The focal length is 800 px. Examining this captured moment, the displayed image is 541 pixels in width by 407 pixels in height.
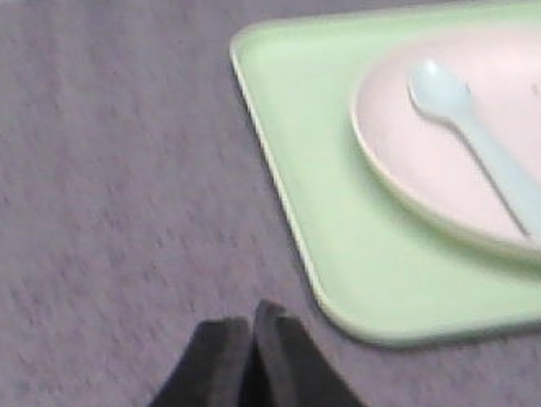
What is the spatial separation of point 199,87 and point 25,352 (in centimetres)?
22.3

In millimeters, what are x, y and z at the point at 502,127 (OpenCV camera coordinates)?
(134, -44, 470)

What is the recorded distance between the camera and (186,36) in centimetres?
55.8

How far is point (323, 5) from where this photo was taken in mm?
599

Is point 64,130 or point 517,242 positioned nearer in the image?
point 517,242

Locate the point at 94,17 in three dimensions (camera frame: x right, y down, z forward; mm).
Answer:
(-128, -135, 577)

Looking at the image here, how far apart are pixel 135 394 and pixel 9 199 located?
0.148 m

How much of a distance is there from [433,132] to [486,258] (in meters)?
0.101

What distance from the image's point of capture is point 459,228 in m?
0.374

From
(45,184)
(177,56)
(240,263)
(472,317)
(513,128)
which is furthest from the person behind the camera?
(177,56)

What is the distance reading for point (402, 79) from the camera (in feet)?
1.604

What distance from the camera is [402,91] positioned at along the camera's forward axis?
1.593ft

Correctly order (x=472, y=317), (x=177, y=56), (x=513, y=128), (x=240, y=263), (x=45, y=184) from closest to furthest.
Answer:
(x=472, y=317)
(x=240, y=263)
(x=45, y=184)
(x=513, y=128)
(x=177, y=56)

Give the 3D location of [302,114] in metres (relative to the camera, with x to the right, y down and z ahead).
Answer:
(0.019, -0.054, 0.483)

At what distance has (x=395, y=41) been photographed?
55.0 centimetres

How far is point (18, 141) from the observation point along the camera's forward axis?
1.509 ft

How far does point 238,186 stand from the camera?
0.432 m

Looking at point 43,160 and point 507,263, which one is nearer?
point 507,263

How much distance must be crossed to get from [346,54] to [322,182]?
138mm

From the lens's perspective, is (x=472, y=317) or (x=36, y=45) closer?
(x=472, y=317)

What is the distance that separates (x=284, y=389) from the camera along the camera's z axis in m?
0.096

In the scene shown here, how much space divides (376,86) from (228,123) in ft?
0.295

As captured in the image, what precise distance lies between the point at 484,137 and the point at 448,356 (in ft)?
0.489
